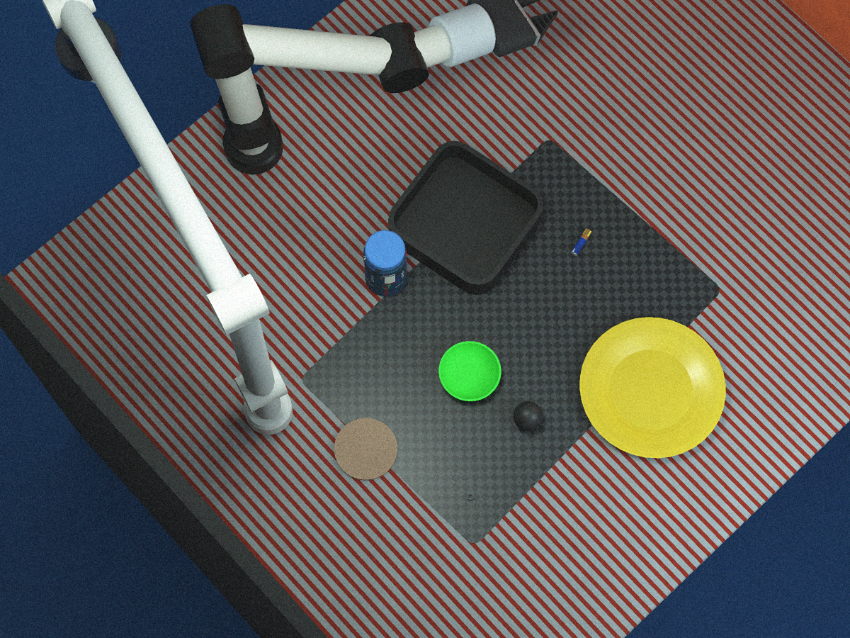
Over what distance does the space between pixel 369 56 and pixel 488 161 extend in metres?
0.309

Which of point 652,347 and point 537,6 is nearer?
point 652,347

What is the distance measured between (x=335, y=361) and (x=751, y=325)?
2.026 ft

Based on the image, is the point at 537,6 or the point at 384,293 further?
the point at 537,6

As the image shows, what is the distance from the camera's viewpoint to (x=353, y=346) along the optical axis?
2558 millimetres

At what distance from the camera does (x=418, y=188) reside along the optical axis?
261.7 cm

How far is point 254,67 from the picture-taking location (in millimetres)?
3601

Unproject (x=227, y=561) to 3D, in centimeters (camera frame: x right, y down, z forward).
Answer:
(-24.1, 29.5, 212.4)

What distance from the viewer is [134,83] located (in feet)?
11.771

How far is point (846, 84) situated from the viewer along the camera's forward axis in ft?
8.846

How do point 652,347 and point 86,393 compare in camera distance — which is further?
point 652,347

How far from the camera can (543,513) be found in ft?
8.151

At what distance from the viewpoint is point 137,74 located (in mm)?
3594

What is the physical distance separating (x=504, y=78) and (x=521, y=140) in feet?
0.349

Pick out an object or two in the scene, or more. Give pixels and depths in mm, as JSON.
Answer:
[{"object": "plate", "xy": [652, 387], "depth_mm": 2538}, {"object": "coaster", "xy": [365, 449], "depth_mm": 2506}]

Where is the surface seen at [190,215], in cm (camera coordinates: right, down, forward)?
(-27.9, -12.4, 207.6)

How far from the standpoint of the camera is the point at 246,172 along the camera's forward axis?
2.631m

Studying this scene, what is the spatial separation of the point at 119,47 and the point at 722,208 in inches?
36.39
